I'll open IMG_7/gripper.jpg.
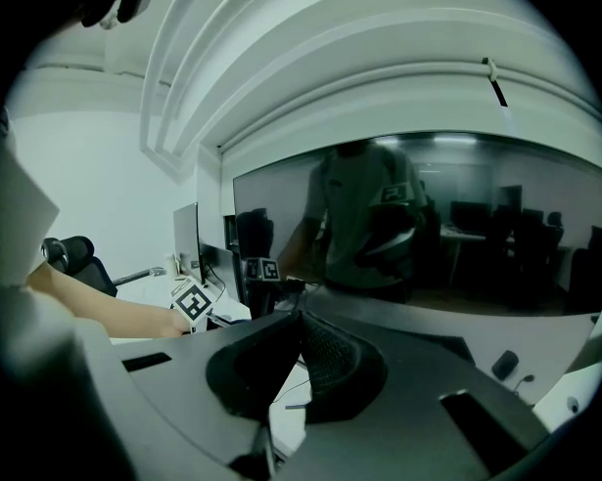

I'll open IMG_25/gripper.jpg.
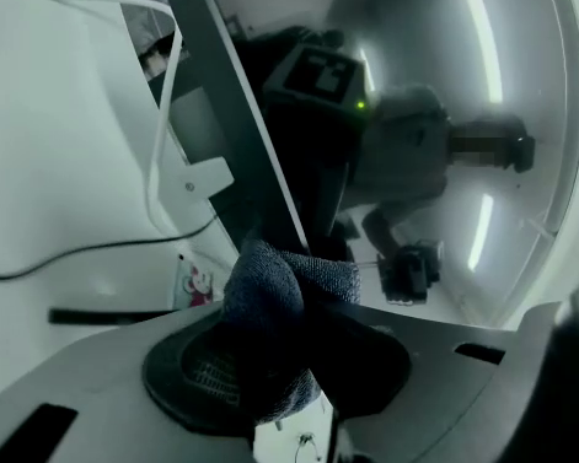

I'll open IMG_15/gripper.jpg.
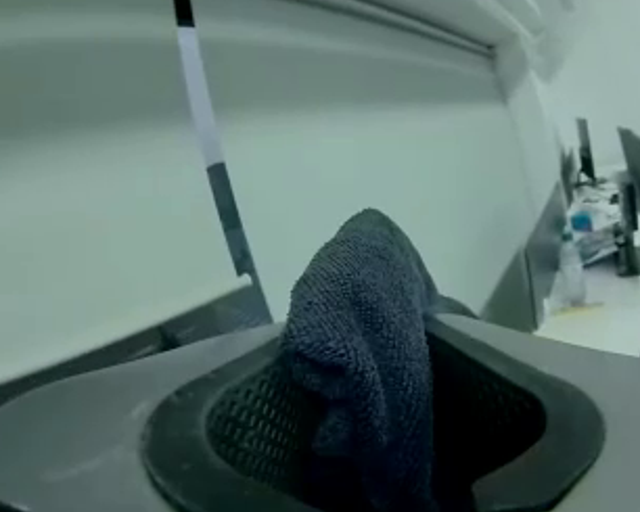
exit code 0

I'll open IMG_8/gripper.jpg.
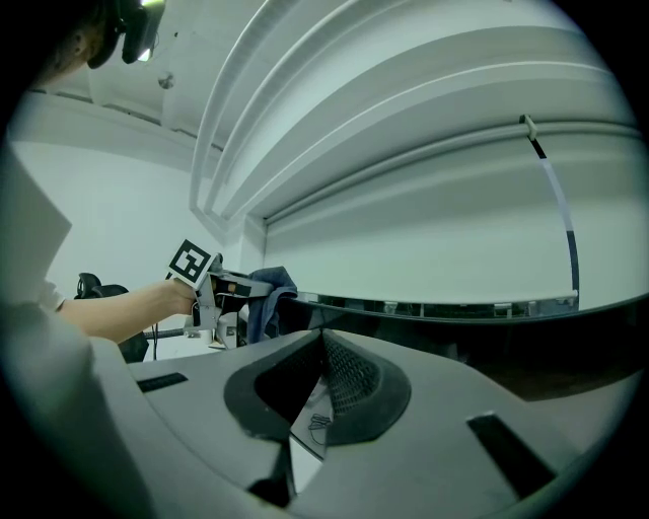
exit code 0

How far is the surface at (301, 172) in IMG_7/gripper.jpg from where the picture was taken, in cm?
16.4

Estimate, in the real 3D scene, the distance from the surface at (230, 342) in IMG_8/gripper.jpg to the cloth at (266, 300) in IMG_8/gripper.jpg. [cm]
59.2

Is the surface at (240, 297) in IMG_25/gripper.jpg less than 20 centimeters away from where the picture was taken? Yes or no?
Yes.

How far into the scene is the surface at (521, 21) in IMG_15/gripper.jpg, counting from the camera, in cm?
140.7

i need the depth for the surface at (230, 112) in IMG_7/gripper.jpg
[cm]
67.3

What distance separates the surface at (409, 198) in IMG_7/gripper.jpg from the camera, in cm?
10.6

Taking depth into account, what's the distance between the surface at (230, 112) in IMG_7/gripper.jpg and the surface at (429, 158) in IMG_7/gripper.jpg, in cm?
105.0

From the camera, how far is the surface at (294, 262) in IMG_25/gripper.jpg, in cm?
10.4

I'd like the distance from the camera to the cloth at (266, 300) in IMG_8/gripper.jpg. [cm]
28.3

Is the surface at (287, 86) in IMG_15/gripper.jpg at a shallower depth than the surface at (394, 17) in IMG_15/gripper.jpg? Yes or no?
Yes.

